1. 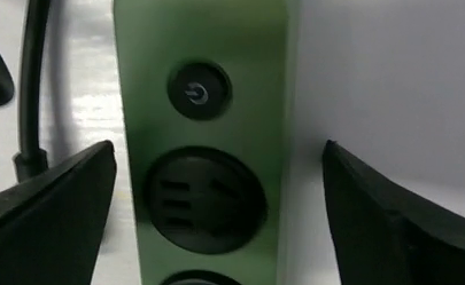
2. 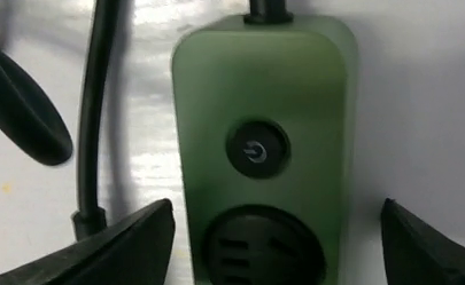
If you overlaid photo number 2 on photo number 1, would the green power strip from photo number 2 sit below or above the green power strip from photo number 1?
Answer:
below
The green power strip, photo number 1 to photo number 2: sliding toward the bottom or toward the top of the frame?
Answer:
toward the bottom
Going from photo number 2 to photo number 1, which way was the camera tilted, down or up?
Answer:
down
